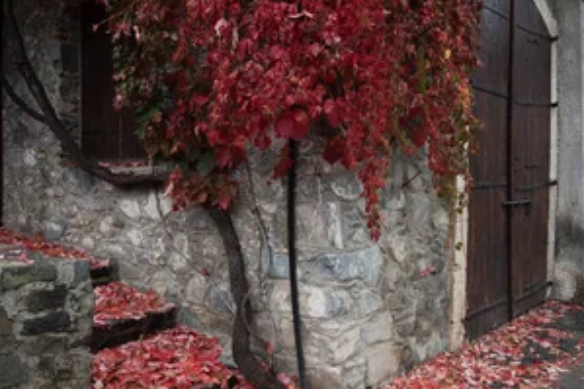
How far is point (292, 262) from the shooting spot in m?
3.41

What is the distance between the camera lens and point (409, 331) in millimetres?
3939

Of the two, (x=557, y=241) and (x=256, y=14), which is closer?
(x=256, y=14)

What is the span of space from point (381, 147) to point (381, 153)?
0.30 feet

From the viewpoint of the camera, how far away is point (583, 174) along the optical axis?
5.68m

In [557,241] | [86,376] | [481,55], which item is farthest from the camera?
[557,241]

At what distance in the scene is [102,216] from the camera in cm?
465

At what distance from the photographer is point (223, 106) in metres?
3.14

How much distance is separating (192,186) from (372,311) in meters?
1.18

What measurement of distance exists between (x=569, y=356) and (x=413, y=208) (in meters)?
1.60

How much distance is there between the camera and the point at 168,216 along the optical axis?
415 centimetres

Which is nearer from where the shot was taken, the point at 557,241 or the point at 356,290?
the point at 356,290

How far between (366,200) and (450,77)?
3.00 ft

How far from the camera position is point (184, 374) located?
3.54 meters

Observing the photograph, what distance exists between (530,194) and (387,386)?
251 centimetres

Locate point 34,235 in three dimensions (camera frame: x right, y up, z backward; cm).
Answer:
(-199, -32, -519)

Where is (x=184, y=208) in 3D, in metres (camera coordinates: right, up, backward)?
(-0.63, -0.08, -3.93)

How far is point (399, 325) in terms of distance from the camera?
12.6 feet

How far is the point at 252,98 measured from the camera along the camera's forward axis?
3.01 meters

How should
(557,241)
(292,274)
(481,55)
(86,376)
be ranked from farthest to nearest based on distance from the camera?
1. (557,241)
2. (481,55)
3. (292,274)
4. (86,376)

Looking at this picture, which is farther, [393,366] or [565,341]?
[565,341]

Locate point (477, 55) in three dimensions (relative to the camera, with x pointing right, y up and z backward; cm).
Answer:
(122, 91, -424)

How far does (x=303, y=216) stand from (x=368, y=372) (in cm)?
94
